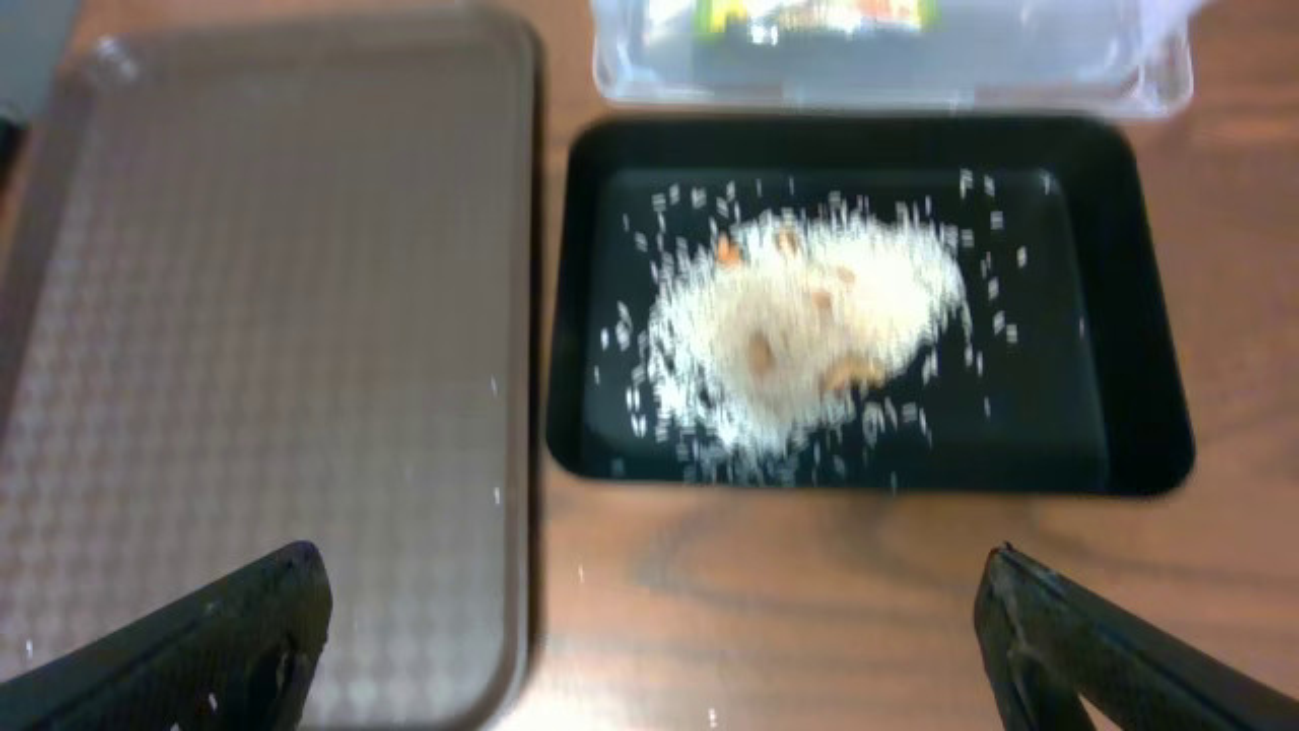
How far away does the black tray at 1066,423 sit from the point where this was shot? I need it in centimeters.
31.3cm.
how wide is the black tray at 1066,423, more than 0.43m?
No.
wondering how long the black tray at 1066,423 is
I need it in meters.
0.278m.
